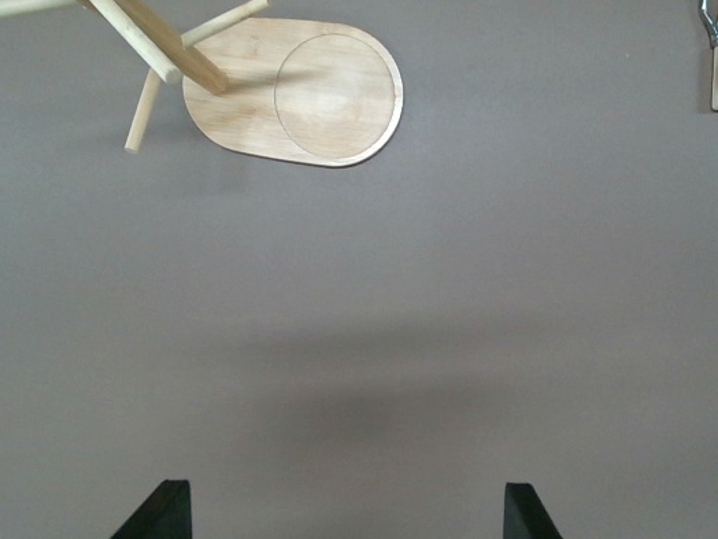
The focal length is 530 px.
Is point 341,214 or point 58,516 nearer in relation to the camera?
point 341,214

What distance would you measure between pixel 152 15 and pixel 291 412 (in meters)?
0.39

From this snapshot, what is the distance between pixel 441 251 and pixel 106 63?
38.5 cm

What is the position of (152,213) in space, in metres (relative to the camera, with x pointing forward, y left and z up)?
(0.560, 0.213, 0.058)

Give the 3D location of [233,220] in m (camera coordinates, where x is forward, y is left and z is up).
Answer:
(0.557, 0.129, 0.050)

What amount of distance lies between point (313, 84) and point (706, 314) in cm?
47.2

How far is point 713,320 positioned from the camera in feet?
1.78

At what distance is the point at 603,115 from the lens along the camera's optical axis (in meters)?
0.53

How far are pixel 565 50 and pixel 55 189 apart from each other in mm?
535

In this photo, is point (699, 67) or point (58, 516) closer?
point (699, 67)

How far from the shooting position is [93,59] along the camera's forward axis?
1.789ft

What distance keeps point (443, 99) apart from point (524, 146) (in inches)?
3.69

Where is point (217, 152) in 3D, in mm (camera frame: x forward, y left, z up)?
(550, 143, 118)

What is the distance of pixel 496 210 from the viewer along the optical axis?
1.775ft

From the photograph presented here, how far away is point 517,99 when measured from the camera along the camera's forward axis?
527 millimetres

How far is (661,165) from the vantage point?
527 mm

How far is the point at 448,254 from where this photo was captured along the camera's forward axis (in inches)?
21.61

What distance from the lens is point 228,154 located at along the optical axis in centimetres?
54.9

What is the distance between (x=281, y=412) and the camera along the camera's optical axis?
0.58 metres

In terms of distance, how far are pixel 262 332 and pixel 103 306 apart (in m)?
0.17

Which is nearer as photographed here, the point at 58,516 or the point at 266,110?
the point at 266,110
